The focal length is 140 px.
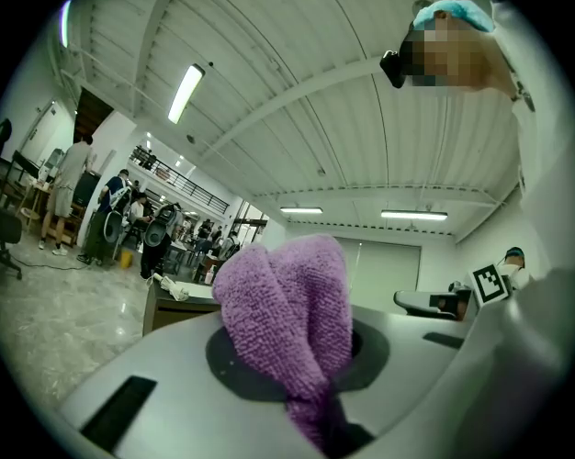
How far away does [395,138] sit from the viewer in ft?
4.008

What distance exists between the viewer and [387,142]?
4.362 feet

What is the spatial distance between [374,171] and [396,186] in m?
0.540

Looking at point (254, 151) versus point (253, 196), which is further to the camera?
point (253, 196)

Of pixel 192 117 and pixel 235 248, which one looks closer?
pixel 192 117

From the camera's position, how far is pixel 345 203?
2990 mm

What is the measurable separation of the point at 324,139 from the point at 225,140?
155.5 cm

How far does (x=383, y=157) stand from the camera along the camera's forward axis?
5.083ft

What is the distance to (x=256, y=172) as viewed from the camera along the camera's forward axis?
2918 millimetres

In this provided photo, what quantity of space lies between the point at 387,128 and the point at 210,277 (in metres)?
2.459

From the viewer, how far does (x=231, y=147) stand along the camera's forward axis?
2297 millimetres

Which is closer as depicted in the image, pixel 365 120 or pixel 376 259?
pixel 365 120

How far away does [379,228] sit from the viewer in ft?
11.696

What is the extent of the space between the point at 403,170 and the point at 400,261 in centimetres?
280.5

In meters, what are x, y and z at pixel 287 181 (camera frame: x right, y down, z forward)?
(0.010, -1.047, 2.915)

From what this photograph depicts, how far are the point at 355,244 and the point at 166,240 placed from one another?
15.675 feet

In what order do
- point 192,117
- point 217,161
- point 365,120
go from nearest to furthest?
point 365,120, point 192,117, point 217,161

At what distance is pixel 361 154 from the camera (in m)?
1.665

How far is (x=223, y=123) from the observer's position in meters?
1.771

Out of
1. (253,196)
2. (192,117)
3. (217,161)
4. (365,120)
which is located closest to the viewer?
(365,120)

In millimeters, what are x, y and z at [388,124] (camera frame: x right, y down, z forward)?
(1121, -1165, 1109)

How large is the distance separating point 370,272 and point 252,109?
4.524 metres

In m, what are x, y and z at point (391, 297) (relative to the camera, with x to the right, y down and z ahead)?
(2.809, 1.850, 3.007)
